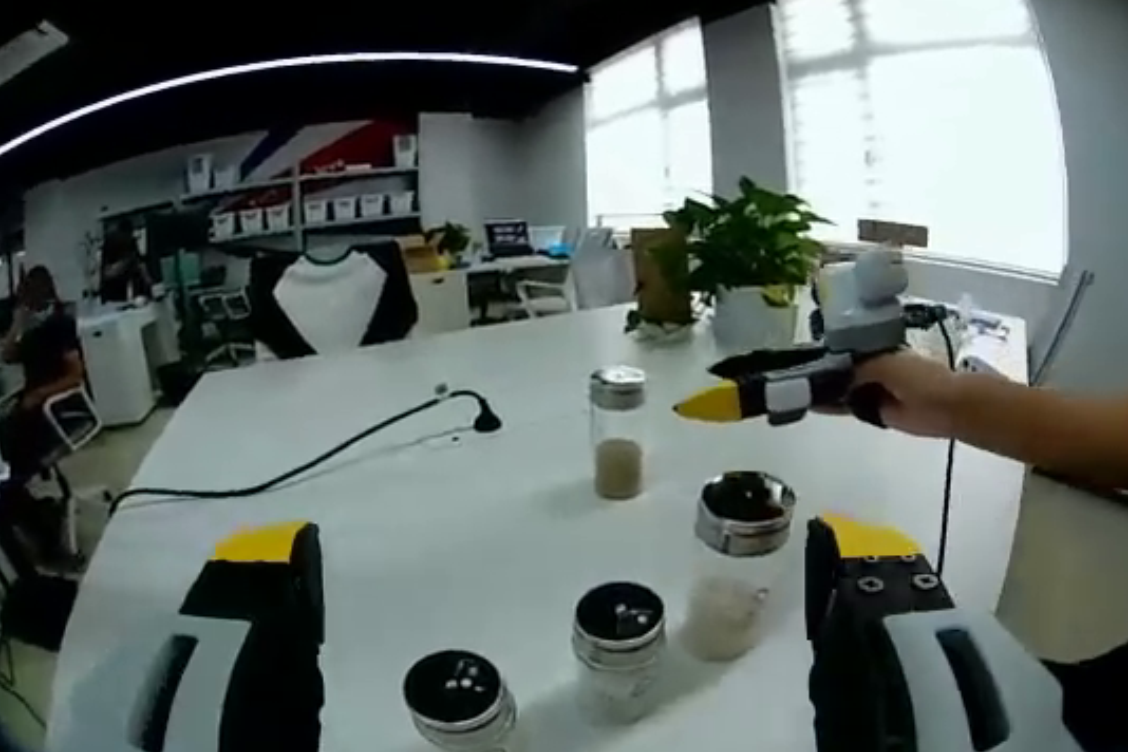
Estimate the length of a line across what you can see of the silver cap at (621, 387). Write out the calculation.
Physical span ~ 5.0 cm
Endpoints: (590, 387), (645, 387)
Span in the image = 645 - 590 = 55 px
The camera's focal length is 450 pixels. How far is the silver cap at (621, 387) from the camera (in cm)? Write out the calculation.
Depth = focal length * physical span / span in the image = 450 * 5.0 / 55 = 40.9 cm
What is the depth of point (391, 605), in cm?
27.0
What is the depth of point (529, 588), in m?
0.299
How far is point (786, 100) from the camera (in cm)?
222.7
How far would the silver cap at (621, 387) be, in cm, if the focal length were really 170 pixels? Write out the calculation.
Depth = focal length * physical span / span in the image = 170 * 5.0 / 55 = 15.5 cm
